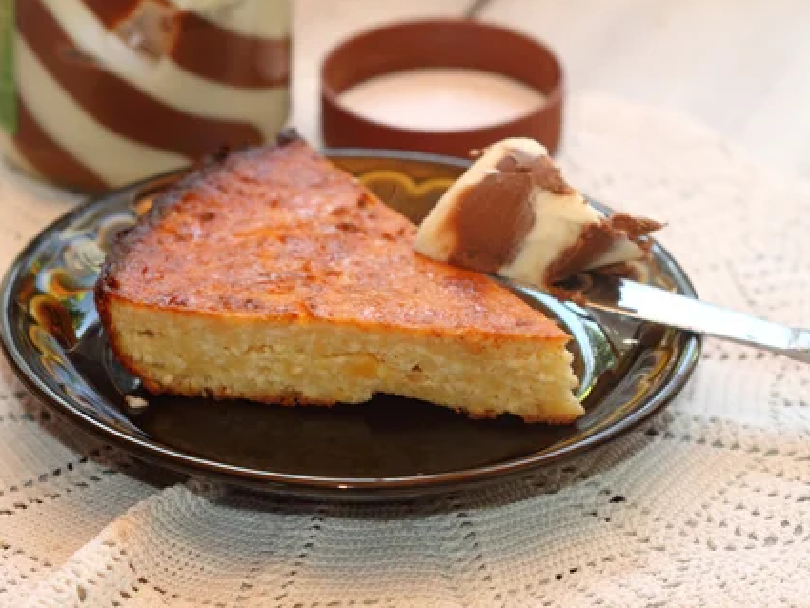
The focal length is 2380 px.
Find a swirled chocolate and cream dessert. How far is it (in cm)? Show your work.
Position in the image: (528, 222)
Opposite edges: (435, 206), (648, 243)
Apparent span = √((648 - 435)² + (243 - 206)²) = 216 px
Physical span ≈ 5.5 cm
Distance from the camera = focal length · physical span / apparent span = 2380 · 5.5 / 216 = 60.6 cm
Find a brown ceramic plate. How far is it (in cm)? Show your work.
Position in the image: (340, 431)
Opposite edges: (2, 345), (666, 403)
Apparent span = √((666 - 2)² + (403 - 345)²) = 667 px
Physical span ≈ 16.3 cm
Distance from the camera = focal length · physical span / apparent span = 2380 · 16.3 / 667 = 58.2 cm
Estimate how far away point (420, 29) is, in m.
0.734
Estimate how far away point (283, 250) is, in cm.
60.4
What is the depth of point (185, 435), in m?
0.577
